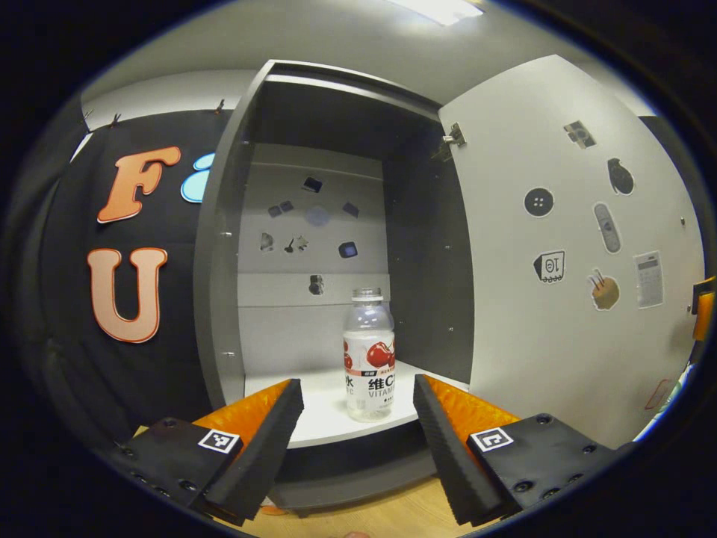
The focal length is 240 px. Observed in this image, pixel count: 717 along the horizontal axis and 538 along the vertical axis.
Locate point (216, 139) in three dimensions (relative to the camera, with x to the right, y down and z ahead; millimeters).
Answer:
(-484, -509, 597)

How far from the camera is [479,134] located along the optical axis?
29.3 centimetres

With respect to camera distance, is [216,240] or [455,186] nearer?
[216,240]

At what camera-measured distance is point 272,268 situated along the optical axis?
18.33 inches

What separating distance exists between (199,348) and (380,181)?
23.70 inches

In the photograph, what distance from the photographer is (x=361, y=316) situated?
10.61 inches

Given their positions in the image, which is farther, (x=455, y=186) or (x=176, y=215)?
(x=176, y=215)

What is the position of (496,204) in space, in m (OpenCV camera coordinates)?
(0.195, -0.104, 0.286)

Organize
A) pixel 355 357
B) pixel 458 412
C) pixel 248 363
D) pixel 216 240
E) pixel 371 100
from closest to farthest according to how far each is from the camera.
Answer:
pixel 458 412, pixel 216 240, pixel 355 357, pixel 371 100, pixel 248 363

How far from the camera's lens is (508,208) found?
0.879 feet

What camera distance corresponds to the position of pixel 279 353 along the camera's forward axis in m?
0.446

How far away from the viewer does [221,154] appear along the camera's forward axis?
0.179m

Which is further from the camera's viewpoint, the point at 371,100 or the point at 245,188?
the point at 245,188

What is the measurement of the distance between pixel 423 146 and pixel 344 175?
0.220 metres

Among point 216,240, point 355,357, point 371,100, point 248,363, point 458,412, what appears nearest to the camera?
point 458,412

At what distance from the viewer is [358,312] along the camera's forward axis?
27.4 cm

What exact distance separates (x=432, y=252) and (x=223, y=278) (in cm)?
34.9

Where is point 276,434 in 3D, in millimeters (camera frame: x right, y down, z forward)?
(-39, 91, 84)

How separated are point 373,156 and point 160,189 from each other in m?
0.644

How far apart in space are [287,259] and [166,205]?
1.453ft

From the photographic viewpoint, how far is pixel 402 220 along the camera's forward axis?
525 mm

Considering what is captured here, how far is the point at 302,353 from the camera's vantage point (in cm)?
46.4

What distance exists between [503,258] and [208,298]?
339mm
